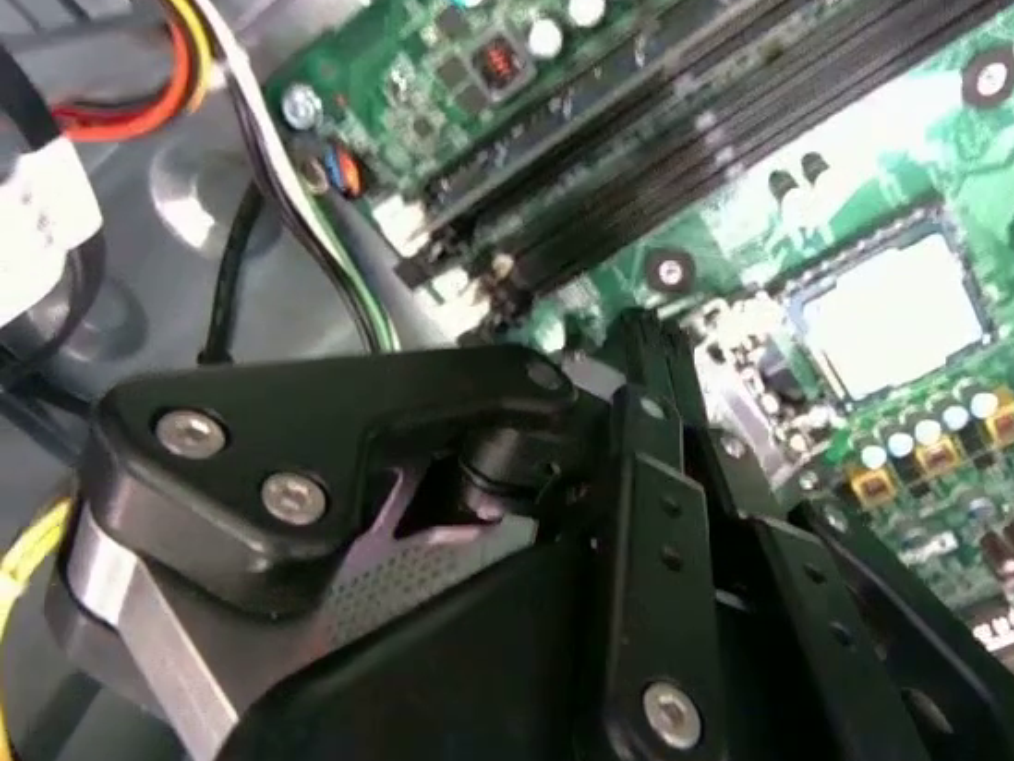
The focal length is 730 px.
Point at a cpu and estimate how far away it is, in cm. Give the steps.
Pixel: (900, 318)
Edges: (815, 357), (962, 284)
Size in the image = √((962 - 815)² + (357 - 284)²) = 164 px
Physical size ≈ 3.6 cm
Distance from the camera = focal length × physical size / size in the image = 730 × 3.6 / 164 = 16.0 cm
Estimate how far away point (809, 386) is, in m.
0.186
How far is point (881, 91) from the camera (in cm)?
14.8
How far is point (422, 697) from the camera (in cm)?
6.1
